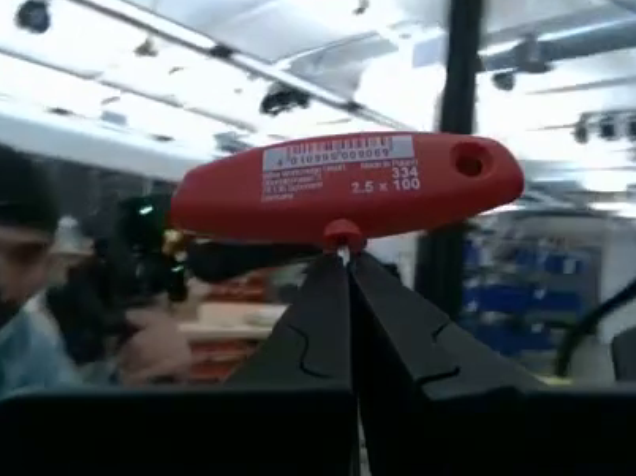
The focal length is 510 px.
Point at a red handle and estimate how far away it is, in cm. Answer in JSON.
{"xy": [383, 182], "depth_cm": 10.8}
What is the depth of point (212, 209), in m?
0.109
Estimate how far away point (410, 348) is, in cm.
6.7
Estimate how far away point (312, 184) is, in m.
0.109
